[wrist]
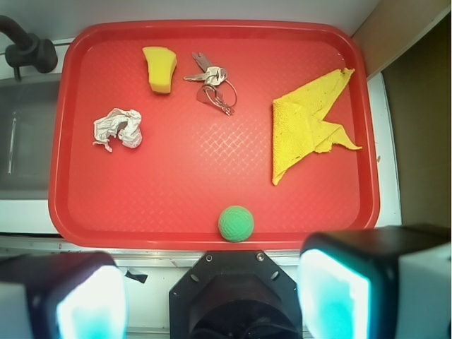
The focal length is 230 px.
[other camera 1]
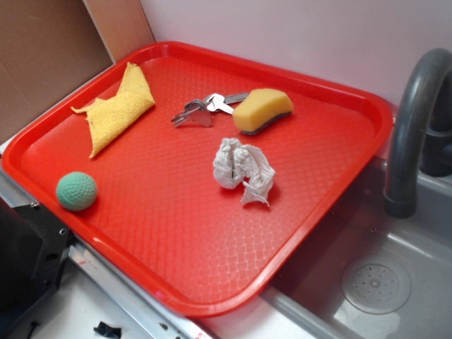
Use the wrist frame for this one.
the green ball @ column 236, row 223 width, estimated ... 0.040 m.
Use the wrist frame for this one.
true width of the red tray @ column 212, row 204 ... 0.408 m.
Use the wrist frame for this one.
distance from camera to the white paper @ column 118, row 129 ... 0.288 m.
